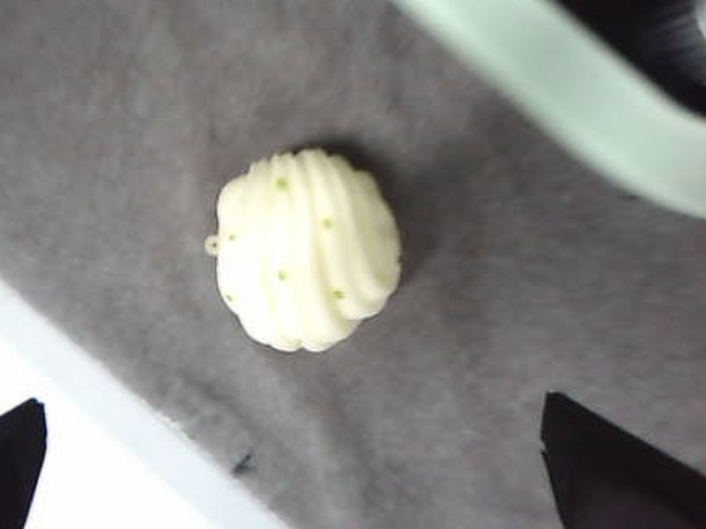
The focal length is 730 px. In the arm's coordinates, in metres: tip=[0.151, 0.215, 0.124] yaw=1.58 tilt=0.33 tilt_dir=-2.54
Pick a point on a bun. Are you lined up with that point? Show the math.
Bun: pixel (309, 249)
Going straight down, the gripper lands at: (349, 325)
Gap right in the image: about -0.012 m
Gap up in the image: about 0.020 m
Image right, in the arm's axes = (cos(yaw), sin(yaw)) = (cos(1.58), sin(1.58)) = (-0.009, 1.000)
Image up, in the arm's axes = (-sin(yaw), cos(yaw)) = (-1.000, -0.009)
Move = gap right * image right + gap up * image up = -0.012 * (-0.009, 1.000) + 0.020 * (-1.000, -0.009) = (-0.020, -0.012) m
Target = tip + move = (0.151, 0.215) + (-0.020, -0.012) = (0.131, 0.203) m
Distance to move = sqrt((-0.020)^2 + (-0.012)^2) = 0.023 m
Lined up (within 0.02 m)? 0.023 >= 0.02, so no
